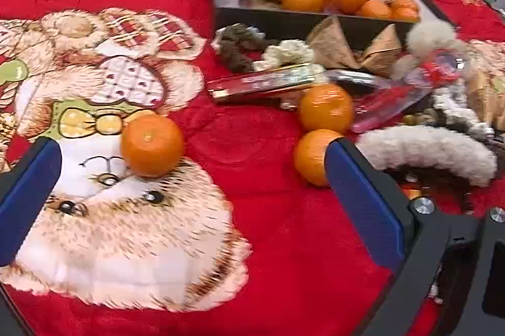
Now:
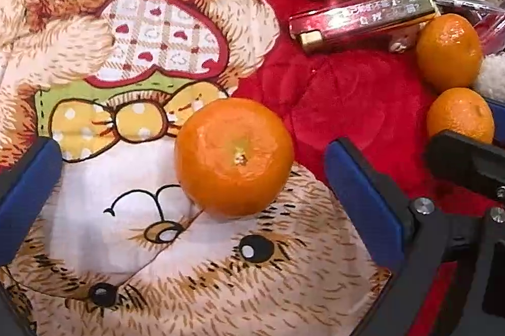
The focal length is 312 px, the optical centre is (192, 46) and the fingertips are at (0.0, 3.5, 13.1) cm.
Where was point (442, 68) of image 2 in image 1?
[313, 119]
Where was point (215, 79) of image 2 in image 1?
[155, 109]
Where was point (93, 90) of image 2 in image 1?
[87, 105]
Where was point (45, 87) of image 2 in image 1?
[60, 100]
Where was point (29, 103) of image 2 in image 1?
[49, 107]
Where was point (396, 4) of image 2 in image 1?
[282, 76]
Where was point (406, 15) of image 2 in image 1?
[288, 83]
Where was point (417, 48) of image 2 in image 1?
[299, 106]
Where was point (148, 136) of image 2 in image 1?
[111, 132]
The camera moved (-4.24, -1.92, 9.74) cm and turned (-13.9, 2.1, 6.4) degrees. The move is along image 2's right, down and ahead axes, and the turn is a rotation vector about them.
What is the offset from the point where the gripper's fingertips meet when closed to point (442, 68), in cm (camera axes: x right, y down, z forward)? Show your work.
Same point in image 1: (313, 119)
Lens distortion: too large to triangulate
Depth ≈ 11.3 cm
Right of the camera ≈ 11.8 cm
Down from the camera ≈ 1.0 cm
From the fingertips = (right, down, depth) - fingertips = (11.8, 1.0, 11.3) - (0.0, 3.5, 13.1) = (11.8, -2.5, -1.8) cm
Between the fingers? no
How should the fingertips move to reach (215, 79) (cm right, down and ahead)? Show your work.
Same point in image 1: (155, 109)
Lens distortion: small
Corrected for the turn = (155, 109) rotated by (13.9, -2.1, -6.4) degrees = (147, 37)
Disparity in x = 147 - 215 = -68 px
Pixels from centre = 147 - 192 = -45 px
Depth = (focal length × move right - pixels from centre × move ahead) / disparity = (312 × (-4.24) - (-45) × 9.74) / (-68) = (-1322.88 - (-438.3)) / (-68) = -884.58 / (-68) = 13.0 cm
Right of the camera = (x - centre x) × depth / focal length = (215 - 192) × 13.0 / 312 = 1.0 cm
Down from the camera = (y - centre y) × depth / focal length = (79 - 46) × 13.0 / 312 = 1.4 cm
From the fingertips = (right, down, depth) - fingertips = (1.0, 1.4, 13.0) - (0.0, 3.5, 13.1) = (1.0, -2.1, -0.1) cm
Between the fingers? no
